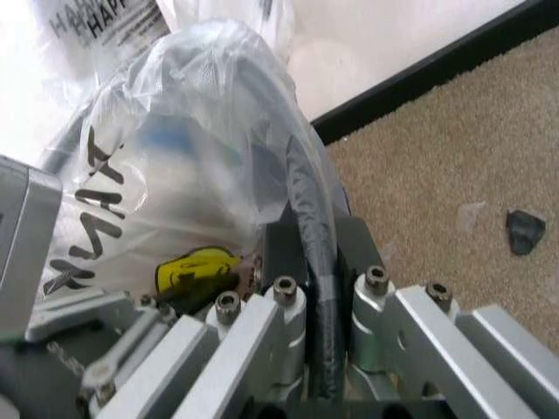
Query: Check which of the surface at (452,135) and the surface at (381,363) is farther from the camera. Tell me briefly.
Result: The surface at (452,135), it's more distant.
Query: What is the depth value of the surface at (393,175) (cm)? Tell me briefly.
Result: Roughly 42.4 centimeters.
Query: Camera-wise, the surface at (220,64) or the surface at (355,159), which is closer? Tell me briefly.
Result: It looks like the surface at (220,64) is nearer.
